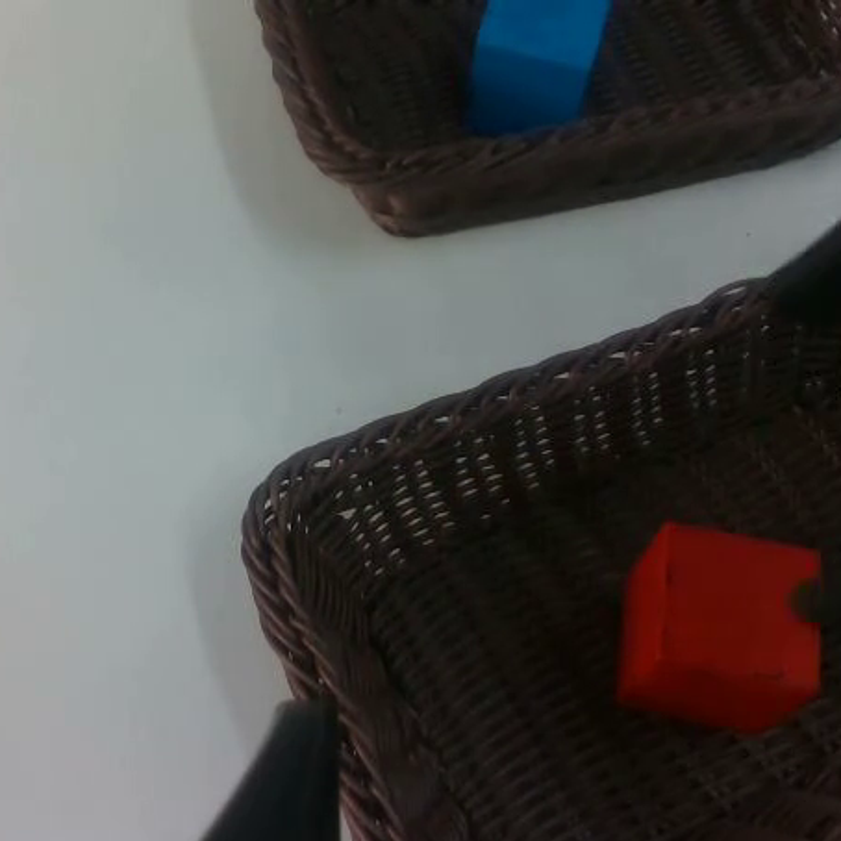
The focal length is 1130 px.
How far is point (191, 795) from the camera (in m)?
0.391
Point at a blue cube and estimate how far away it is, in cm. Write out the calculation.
Position in the image: (538, 60)
Opposite edges: (471, 68), (593, 68)
Size in pixels = 593 - 471 = 122 px
Real size: about 5.1 cm
Distance = focal length * real size / size in pixels = 1130 * 5.1 / 122 = 47.2 cm
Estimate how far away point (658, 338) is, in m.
0.410
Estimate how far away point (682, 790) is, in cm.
38.4
